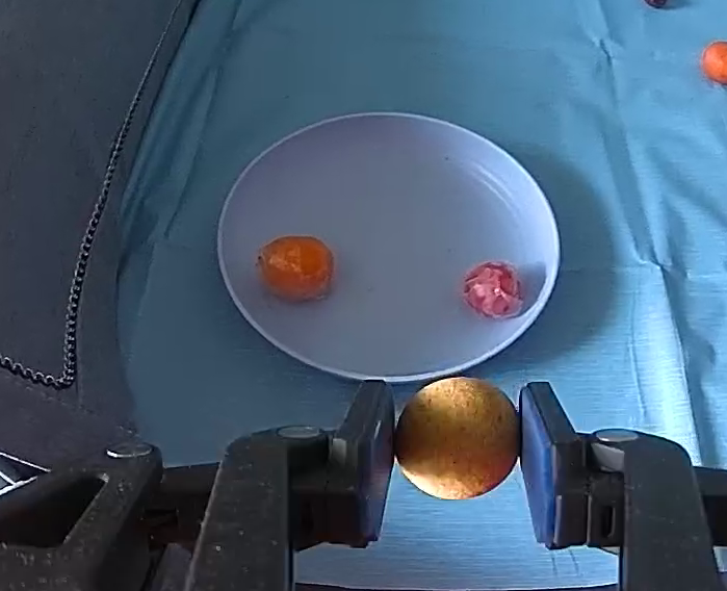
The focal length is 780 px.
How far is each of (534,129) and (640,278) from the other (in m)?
0.144

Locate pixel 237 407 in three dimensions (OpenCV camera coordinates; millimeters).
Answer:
(-67, 59, 402)

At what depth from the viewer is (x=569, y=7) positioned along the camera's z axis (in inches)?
24.08

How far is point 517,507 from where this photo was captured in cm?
37.9

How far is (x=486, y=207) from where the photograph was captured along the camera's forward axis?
47.5 centimetres

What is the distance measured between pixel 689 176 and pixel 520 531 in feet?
0.933

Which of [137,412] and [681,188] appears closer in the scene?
[137,412]

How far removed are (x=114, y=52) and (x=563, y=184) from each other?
0.306m

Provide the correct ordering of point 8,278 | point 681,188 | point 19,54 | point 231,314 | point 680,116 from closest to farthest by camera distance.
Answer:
point 8,278 → point 19,54 → point 231,314 → point 681,188 → point 680,116

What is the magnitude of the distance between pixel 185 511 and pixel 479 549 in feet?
0.975

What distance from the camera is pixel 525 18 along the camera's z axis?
602 millimetres

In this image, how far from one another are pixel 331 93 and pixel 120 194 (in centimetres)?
17.6

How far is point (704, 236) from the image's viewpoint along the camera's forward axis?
0.473 metres

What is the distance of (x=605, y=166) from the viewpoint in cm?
51.0

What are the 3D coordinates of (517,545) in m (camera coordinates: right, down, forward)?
(0.074, 0.126, 0.369)

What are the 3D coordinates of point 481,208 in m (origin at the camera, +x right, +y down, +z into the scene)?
(0.072, -0.054, 0.474)

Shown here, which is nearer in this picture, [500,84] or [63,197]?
[63,197]

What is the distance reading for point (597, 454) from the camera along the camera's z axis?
0.105 metres

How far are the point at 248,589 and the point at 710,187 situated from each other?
50.6cm

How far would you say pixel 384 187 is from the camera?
485mm

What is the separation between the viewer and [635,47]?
0.584 m

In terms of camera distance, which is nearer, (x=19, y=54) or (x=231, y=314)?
(x=19, y=54)

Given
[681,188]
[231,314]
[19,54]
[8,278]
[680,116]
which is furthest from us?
[680,116]
